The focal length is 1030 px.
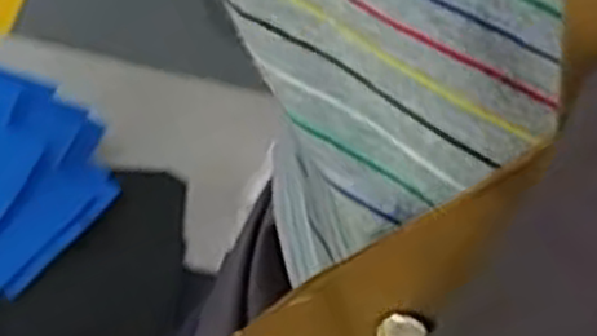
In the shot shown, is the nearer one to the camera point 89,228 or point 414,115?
point 414,115

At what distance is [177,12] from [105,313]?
0.964ft

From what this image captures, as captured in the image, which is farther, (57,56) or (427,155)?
(57,56)

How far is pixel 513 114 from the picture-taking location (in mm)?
172

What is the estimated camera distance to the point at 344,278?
0.189 meters

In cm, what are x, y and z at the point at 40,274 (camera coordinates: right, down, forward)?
(-17.7, 7.3, 70.0)

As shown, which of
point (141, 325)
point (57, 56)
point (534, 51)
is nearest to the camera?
point (534, 51)

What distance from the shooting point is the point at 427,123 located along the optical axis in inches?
7.07

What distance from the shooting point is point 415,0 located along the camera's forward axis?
0.572ft

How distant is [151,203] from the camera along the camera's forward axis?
74.3cm

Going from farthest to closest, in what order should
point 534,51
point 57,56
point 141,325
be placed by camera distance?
point 57,56
point 141,325
point 534,51

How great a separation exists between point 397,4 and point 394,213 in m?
0.038

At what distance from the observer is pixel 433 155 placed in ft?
0.592

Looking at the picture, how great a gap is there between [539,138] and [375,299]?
4.2 centimetres

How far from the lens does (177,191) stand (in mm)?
749

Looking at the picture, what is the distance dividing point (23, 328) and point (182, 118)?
10.17 inches

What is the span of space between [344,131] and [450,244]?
1.13 inches

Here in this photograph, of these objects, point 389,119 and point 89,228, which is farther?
point 89,228

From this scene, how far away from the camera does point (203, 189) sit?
892 mm

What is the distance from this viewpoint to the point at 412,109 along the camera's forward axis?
18.0 cm

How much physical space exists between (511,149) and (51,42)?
0.698m

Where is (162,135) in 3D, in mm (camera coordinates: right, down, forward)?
(-115, -28, 865)

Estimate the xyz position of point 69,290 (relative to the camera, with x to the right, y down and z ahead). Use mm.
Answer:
(-156, 83, 696)
